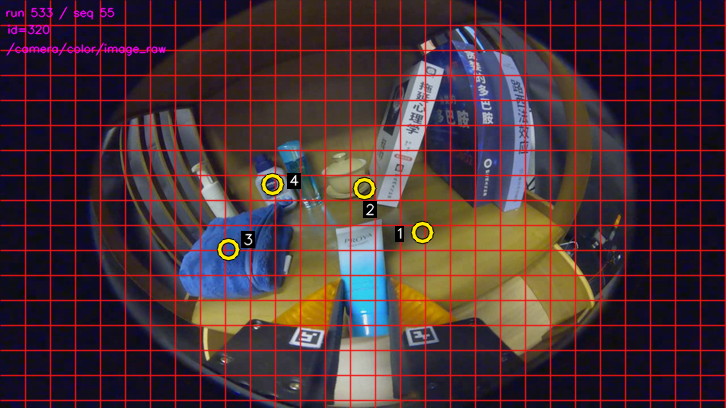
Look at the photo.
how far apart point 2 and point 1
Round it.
about 0.15 metres

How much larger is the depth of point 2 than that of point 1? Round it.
about 0.10 metres

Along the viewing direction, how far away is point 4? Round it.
about 0.31 metres

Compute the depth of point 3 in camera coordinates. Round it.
about 0.17 metres

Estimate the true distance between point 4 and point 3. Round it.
about 0.17 metres

